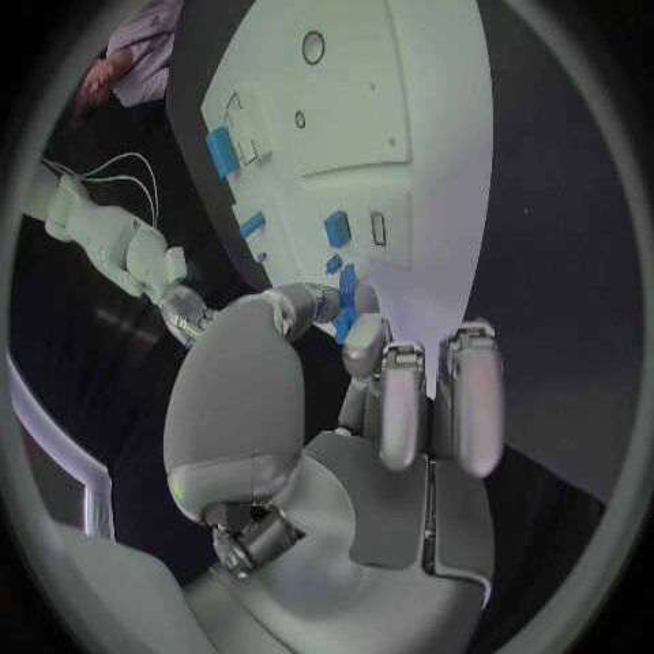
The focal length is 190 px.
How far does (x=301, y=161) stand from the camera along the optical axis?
0.14m

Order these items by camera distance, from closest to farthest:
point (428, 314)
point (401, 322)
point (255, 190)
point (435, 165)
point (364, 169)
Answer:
point (435, 165)
point (364, 169)
point (428, 314)
point (401, 322)
point (255, 190)

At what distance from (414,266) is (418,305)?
0.04 meters

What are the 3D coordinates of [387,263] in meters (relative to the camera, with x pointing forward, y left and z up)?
(0.157, -0.052, 0.045)

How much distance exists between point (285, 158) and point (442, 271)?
0.17 metres

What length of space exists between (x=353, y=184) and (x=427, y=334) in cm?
13.2

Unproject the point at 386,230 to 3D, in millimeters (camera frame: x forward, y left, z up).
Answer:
(132, -44, 60)

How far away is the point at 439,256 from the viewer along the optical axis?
118mm

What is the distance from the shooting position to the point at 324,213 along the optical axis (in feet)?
0.55

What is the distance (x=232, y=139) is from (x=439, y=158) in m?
0.26

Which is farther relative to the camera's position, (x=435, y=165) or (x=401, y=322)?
(x=401, y=322)

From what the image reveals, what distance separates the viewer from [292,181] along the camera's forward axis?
0.571ft

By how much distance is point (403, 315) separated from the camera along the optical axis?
18.1 cm

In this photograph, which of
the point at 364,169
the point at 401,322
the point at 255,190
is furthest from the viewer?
the point at 255,190

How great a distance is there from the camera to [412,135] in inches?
3.22

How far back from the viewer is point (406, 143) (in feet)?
0.28

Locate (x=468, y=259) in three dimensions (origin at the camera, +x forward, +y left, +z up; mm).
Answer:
(102, -95, 37)

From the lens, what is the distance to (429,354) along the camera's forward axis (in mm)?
186

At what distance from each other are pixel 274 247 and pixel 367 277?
158mm

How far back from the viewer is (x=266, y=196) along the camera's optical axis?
20.9cm

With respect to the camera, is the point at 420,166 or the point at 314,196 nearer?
the point at 420,166

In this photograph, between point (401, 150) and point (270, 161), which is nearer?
point (401, 150)

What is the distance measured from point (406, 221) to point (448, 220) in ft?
0.10
